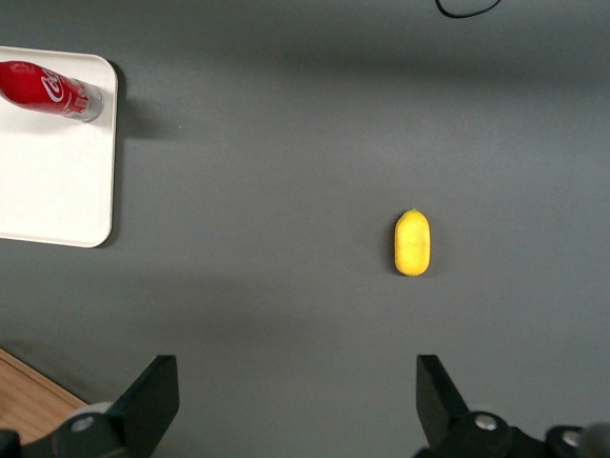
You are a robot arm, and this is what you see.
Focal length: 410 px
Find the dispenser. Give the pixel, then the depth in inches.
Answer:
Dispenser not found.
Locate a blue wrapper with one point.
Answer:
Not in this picture.
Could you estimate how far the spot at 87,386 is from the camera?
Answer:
24.5 inches.
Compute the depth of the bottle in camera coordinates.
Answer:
18.2 inches.
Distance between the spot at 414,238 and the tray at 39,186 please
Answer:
21.1 inches.
